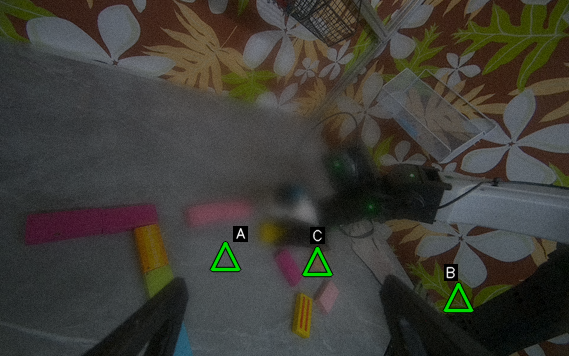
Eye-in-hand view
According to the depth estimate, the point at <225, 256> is 33.5 cm from the camera.
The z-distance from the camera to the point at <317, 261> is 43.9 cm.
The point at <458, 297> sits 62.3 cm from the camera.
